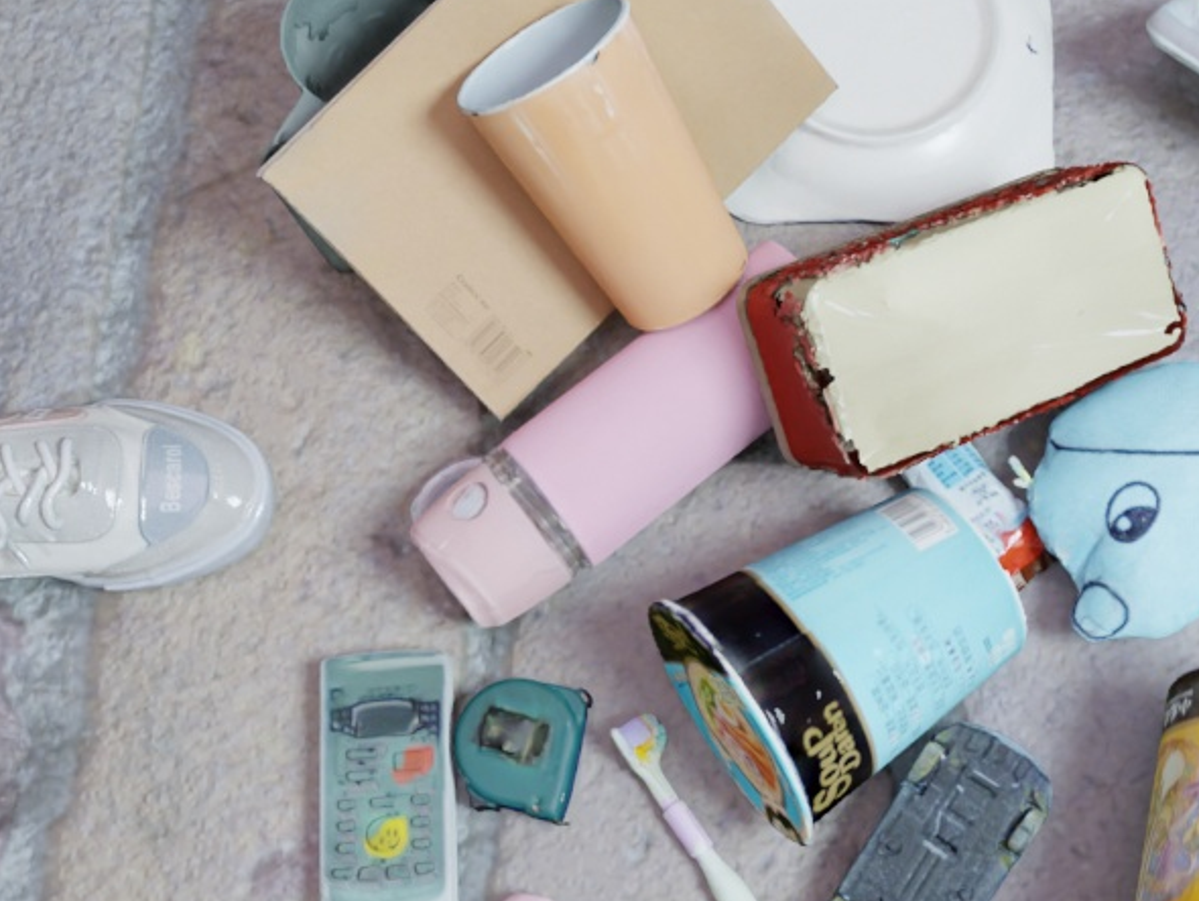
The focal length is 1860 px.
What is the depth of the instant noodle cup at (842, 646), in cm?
73.3
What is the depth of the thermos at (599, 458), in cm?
79.4
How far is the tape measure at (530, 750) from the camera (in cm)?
77.0
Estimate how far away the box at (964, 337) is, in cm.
74.3
